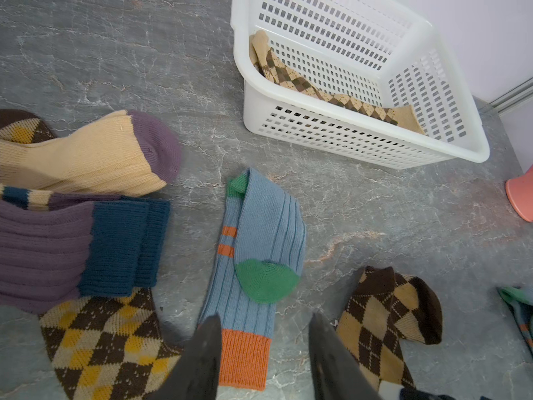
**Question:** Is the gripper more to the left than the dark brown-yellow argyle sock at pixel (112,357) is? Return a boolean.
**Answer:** false

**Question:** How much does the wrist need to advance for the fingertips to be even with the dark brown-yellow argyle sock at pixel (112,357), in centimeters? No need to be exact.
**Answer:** About 4 cm.

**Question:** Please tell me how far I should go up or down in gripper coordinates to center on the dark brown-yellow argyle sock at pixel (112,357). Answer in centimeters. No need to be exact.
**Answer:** Down by 9 cm.

